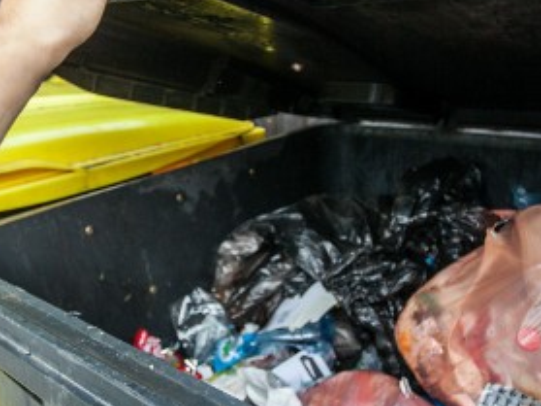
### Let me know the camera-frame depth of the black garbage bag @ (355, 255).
Somewhere near 1165 millimetres.

